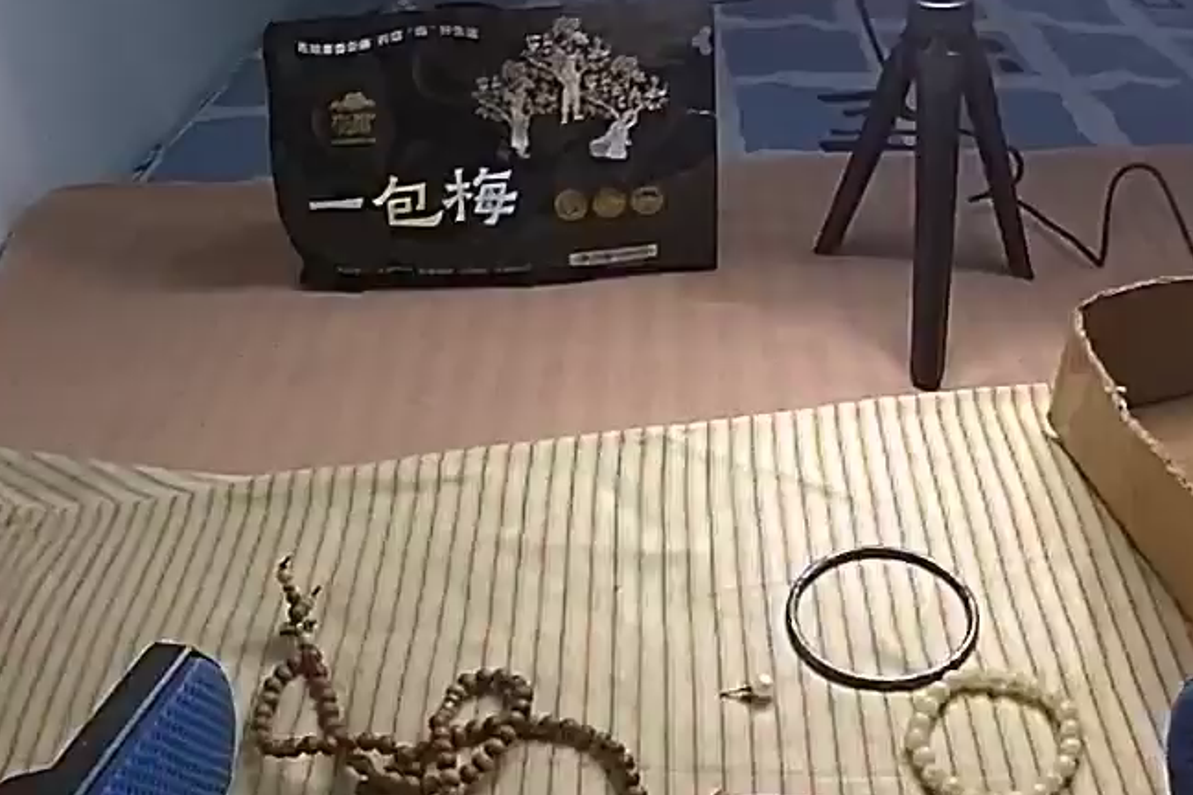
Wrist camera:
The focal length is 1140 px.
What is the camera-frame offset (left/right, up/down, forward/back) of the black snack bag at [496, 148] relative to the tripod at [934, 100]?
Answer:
left 210 millimetres, down 12 millimetres, forward 66 millimetres
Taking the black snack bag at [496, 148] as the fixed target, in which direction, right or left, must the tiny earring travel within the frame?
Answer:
left
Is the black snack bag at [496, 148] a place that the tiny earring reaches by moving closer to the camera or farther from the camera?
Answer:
farther
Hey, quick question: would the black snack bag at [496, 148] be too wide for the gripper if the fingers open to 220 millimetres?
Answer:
no
